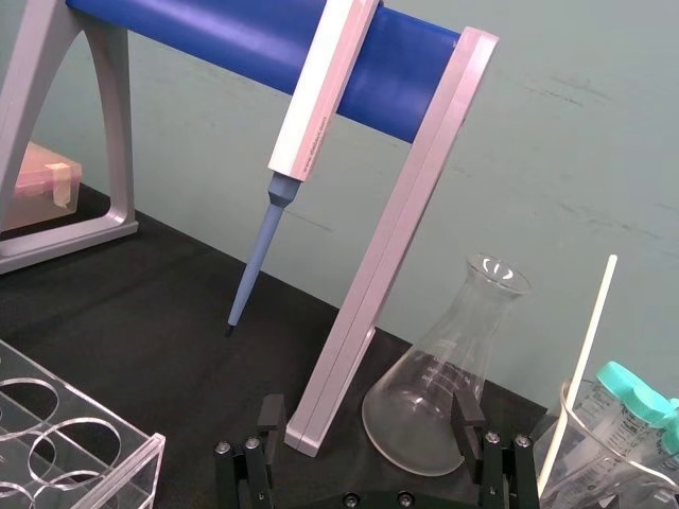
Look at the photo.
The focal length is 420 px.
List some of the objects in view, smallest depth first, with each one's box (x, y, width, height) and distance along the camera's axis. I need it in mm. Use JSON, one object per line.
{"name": "pipette", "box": [226, 0, 154, 336], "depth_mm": 219}
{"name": "glass beaker", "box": [534, 382, 143, 127], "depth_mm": 243}
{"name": "glass beaker", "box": [362, 254, 168, 222], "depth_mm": 278}
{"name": "blue grey pipette stand", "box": [0, 0, 138, 274], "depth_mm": 281}
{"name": "pink plastic box", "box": [2, 142, 80, 89], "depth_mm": 399}

